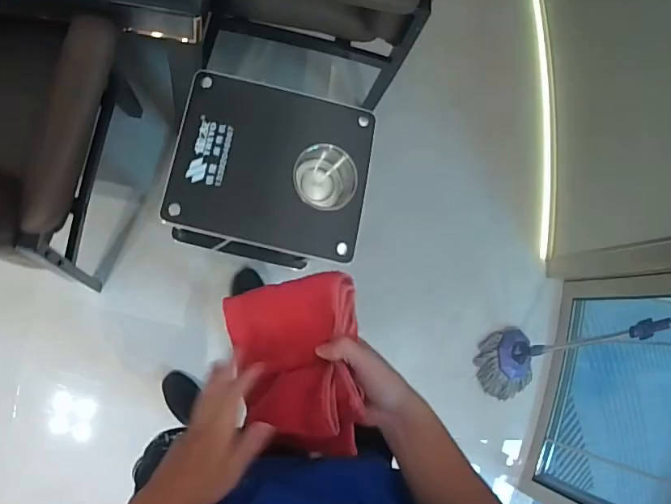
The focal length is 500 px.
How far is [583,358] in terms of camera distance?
6.132 feet

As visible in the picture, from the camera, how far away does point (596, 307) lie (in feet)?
6.259

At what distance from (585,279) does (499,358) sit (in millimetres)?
550

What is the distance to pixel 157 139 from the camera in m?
1.392

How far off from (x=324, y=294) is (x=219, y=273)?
958 mm

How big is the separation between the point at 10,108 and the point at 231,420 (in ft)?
3.153

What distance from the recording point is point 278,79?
4.889ft

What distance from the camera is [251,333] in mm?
533

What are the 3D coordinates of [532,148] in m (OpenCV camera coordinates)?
(0.816, -0.377, 1.862)

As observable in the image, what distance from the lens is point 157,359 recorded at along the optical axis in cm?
136.0

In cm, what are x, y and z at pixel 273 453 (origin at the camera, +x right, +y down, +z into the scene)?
(-6.1, 24.3, 56.2)

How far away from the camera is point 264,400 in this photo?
1.680 feet

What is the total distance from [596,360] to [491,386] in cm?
63.3

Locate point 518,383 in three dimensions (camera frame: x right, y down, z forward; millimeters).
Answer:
(711, 492, 1740)

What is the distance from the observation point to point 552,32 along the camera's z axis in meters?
1.911

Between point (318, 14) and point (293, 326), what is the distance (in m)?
0.877

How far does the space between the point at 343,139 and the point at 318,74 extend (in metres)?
0.669

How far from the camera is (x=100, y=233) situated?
135.4cm
